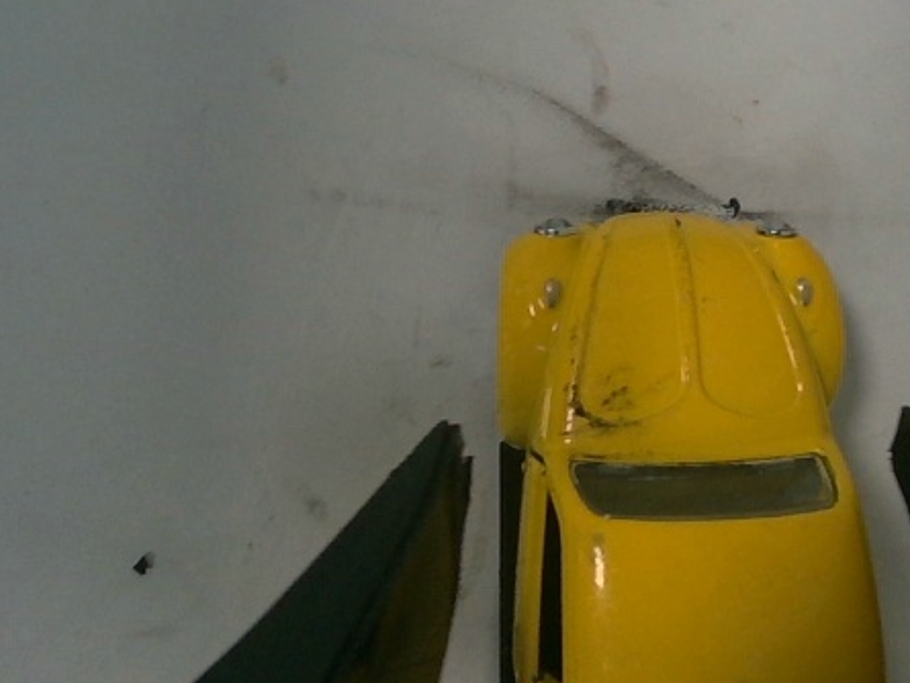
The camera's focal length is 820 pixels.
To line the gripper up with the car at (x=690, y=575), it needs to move 0.4 centimetres to the right.
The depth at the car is 8.5 centimetres.
